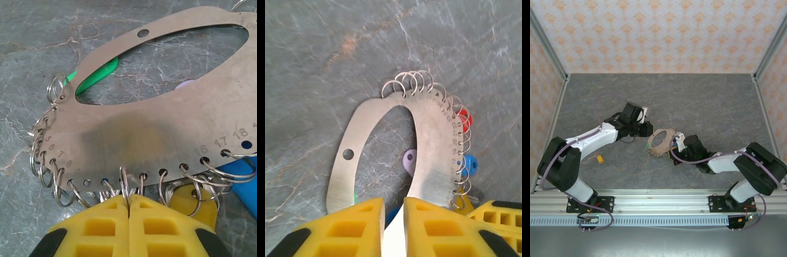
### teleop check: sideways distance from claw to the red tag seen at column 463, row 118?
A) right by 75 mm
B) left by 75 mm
A) right by 75 mm

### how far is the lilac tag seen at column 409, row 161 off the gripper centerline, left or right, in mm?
right by 15 mm

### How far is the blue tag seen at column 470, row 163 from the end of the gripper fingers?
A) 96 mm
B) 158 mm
B) 158 mm

